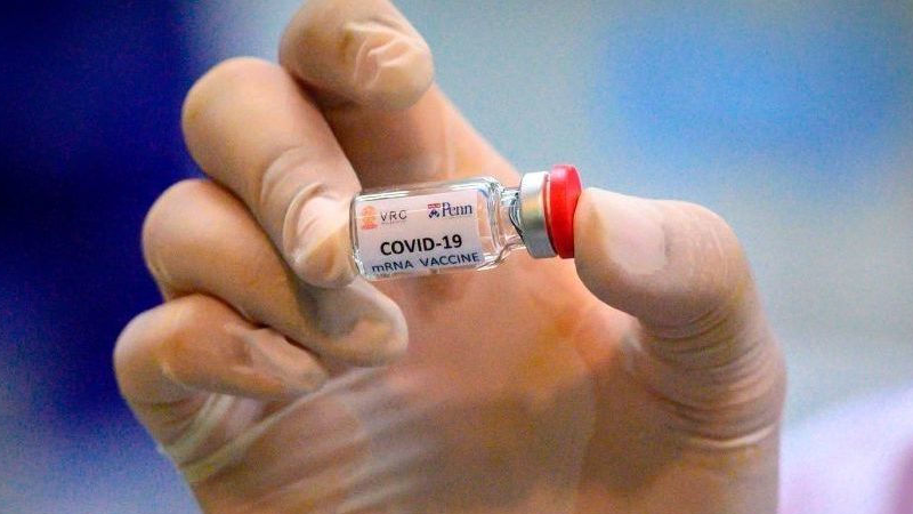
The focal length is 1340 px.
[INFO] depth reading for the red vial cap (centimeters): 20.4
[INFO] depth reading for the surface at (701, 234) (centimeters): 21.8
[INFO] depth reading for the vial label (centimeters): 21.0
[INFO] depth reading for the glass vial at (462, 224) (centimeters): 20.8
